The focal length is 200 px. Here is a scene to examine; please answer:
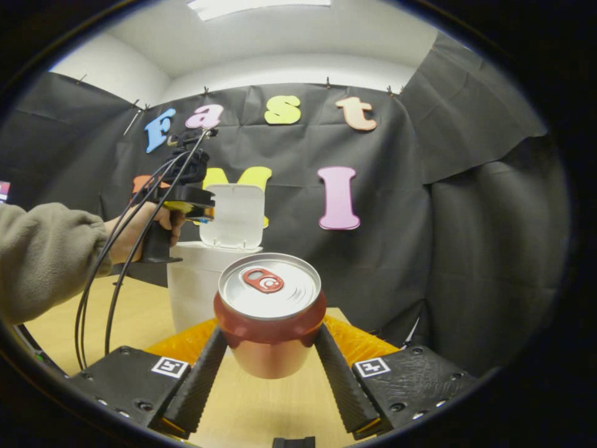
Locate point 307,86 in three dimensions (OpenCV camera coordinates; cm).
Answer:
(9.1, -93.4, 91.7)

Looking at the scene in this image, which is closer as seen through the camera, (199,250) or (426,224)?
(199,250)

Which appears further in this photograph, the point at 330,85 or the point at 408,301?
the point at 330,85

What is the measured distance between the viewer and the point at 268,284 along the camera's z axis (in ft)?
0.345

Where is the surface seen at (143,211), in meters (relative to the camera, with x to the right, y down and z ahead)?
(-0.218, -0.023, 0.219)

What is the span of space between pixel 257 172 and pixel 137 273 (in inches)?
33.84

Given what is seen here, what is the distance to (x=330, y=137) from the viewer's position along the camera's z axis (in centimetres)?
85.9

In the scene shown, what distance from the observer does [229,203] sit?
53.6 cm

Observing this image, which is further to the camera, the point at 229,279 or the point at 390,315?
the point at 390,315

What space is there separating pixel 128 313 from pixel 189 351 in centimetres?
63.7

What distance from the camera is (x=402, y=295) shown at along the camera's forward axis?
2.420 ft

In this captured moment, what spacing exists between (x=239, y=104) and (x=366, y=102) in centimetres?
71.4

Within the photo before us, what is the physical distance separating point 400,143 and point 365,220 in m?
0.488

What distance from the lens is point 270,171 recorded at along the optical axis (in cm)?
84.4

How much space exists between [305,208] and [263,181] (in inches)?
8.86

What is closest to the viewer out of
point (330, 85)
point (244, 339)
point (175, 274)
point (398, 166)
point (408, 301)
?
point (244, 339)

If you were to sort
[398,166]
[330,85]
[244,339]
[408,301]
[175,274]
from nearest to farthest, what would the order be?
1. [244,339]
2. [175,274]
3. [408,301]
4. [398,166]
5. [330,85]

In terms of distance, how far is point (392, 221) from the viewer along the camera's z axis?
0.781 metres

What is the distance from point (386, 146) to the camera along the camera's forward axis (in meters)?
0.809

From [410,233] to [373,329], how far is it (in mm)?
503

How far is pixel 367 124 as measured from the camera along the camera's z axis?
0.838 meters

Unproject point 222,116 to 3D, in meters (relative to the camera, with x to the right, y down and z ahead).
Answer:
(-0.397, -0.696, 0.902)

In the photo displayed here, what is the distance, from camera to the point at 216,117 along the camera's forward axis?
0.900 metres
